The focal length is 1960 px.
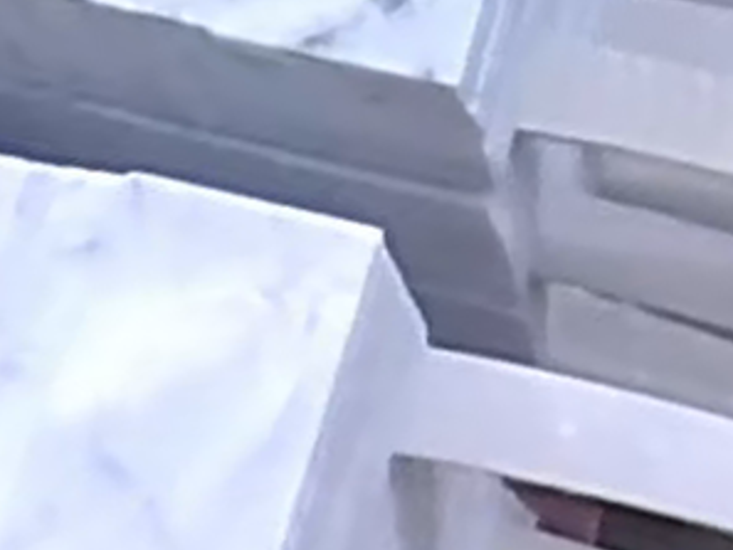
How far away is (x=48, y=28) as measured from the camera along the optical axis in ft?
2.058

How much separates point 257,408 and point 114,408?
0.040 meters

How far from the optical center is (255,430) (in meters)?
0.548

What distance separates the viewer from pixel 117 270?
0.576m

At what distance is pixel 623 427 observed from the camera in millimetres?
631

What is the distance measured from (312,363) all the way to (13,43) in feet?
0.549

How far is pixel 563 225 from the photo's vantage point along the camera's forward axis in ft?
2.421

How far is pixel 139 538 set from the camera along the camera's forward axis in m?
0.543

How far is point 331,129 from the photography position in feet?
2.098

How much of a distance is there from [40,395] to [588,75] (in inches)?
8.63

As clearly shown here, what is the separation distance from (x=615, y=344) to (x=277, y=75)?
0.262 meters

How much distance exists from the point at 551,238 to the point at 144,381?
0.731ft

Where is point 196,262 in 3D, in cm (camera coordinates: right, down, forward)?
(-4.9, -0.4, 57.1)

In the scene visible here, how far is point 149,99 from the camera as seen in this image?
26.19 inches

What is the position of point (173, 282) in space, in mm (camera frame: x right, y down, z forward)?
(-55, 2, 570)

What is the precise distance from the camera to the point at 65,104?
67.5 centimetres

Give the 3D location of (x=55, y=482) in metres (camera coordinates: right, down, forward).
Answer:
(-0.085, 0.057, 0.553)
